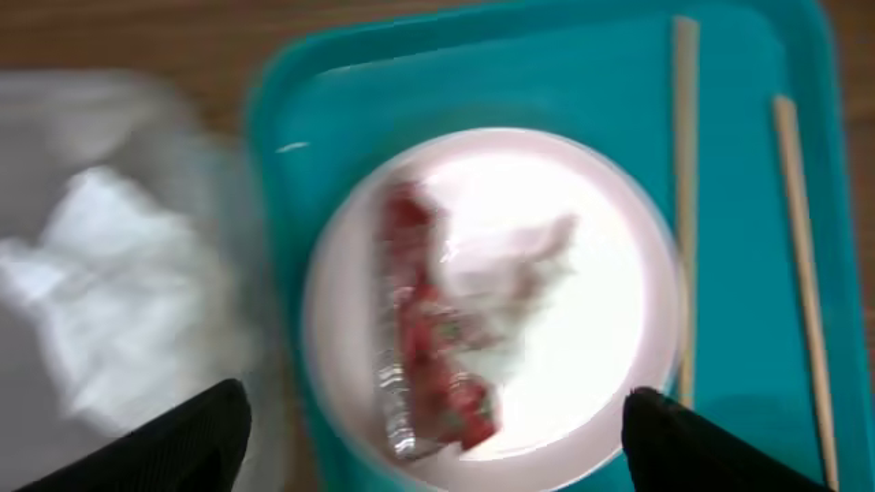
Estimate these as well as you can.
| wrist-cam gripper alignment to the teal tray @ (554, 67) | 62 millimeters to the right; 55 millimeters up. |
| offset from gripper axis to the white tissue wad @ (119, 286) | 140 millimeters to the left; 29 millimeters down. |
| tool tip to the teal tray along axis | 182 millimeters. |
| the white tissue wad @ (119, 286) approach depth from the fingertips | 96 millimeters. |
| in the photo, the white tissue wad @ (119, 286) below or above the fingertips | Above. |
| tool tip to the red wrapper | 124 millimeters. |
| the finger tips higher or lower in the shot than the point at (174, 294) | Lower. |
